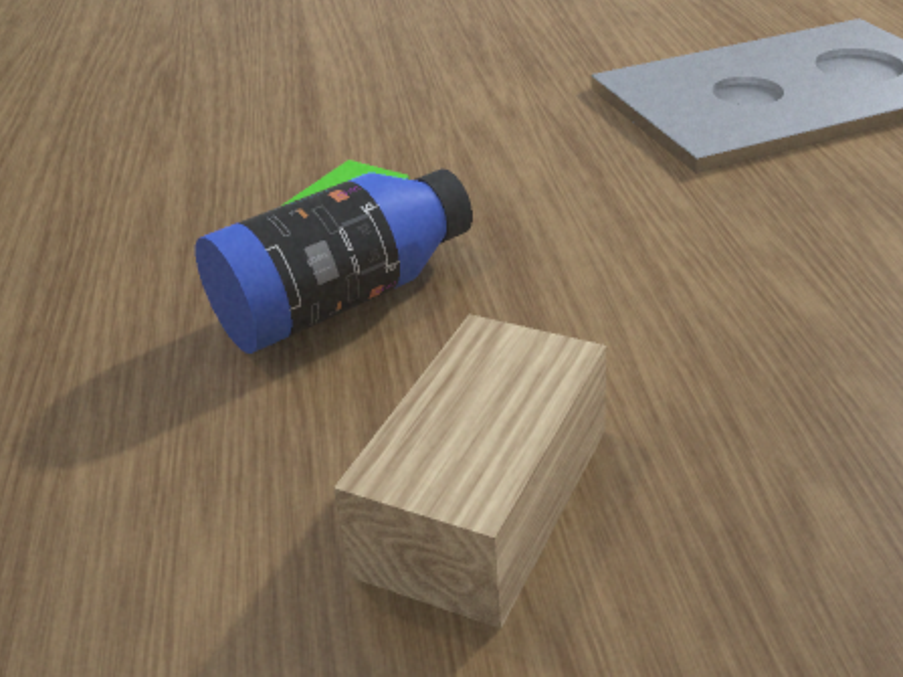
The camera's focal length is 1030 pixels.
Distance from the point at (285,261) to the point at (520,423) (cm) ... 13
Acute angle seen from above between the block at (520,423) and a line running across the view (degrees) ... 64
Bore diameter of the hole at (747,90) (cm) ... 4
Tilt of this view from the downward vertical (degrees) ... 53
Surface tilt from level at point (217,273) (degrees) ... 90
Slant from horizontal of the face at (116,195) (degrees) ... 0
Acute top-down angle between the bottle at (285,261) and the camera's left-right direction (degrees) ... 36
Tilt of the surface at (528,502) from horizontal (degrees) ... 89
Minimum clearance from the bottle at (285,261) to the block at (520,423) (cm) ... 6
